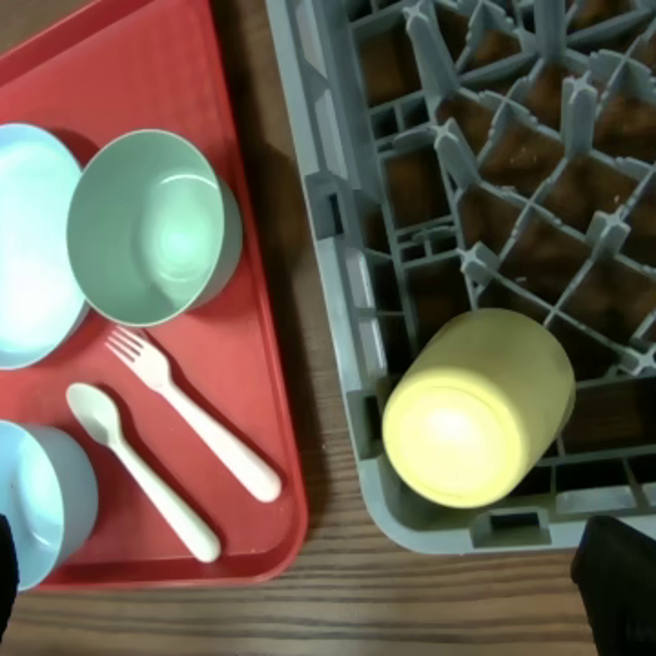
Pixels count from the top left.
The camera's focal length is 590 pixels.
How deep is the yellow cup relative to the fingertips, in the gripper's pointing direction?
11.4 centimetres.

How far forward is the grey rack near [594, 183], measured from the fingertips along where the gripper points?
22.7 centimetres.

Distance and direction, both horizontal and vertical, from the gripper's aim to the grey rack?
Right 14.8 centimetres; up 1.4 centimetres.

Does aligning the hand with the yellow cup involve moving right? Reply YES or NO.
YES.

